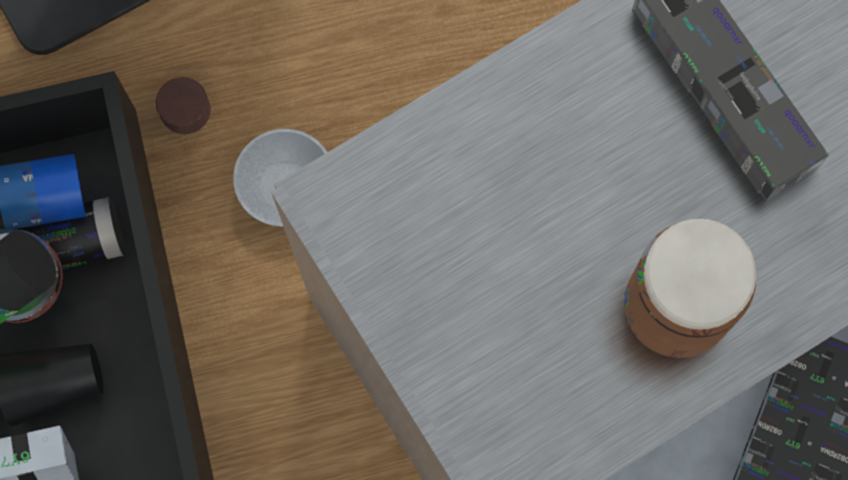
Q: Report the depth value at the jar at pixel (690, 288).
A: 1.15 m
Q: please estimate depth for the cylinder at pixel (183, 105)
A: 1.69 m
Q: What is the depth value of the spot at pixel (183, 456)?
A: 1.52 m
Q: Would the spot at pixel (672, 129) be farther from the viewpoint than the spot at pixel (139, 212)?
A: no
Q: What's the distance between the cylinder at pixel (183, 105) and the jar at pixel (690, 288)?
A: 0.71 m
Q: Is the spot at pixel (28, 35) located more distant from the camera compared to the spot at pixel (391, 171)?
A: yes
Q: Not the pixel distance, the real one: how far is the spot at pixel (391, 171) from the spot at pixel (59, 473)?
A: 0.47 m
